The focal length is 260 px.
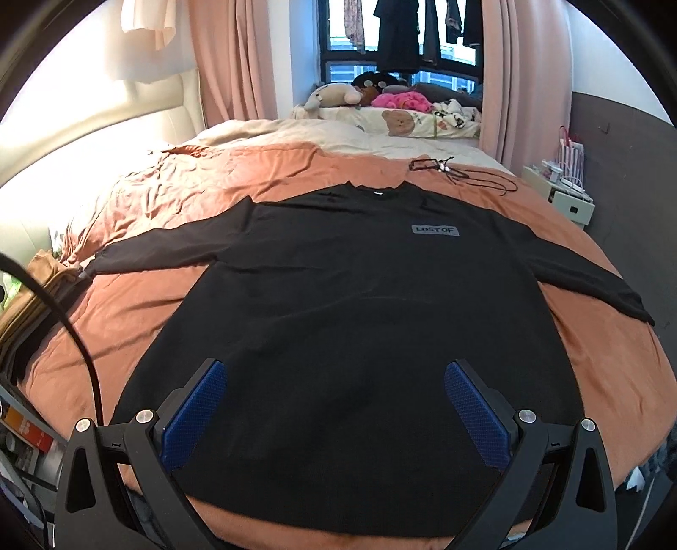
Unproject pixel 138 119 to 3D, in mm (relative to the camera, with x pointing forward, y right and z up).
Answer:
(806, -932, 779)

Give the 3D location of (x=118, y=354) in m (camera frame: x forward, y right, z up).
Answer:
(0.306, -0.345, -0.109)

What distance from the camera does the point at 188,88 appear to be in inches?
43.06

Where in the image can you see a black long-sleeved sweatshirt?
(360, 330)

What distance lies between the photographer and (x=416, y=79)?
5.120ft

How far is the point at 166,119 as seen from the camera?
1.006m

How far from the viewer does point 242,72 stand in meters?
1.216

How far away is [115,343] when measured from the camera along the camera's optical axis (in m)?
0.321

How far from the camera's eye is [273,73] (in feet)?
4.082

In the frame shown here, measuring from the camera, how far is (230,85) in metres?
1.275

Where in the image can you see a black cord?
(457, 174)

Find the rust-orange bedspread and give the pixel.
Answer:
(601,364)

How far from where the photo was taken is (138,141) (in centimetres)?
84.3
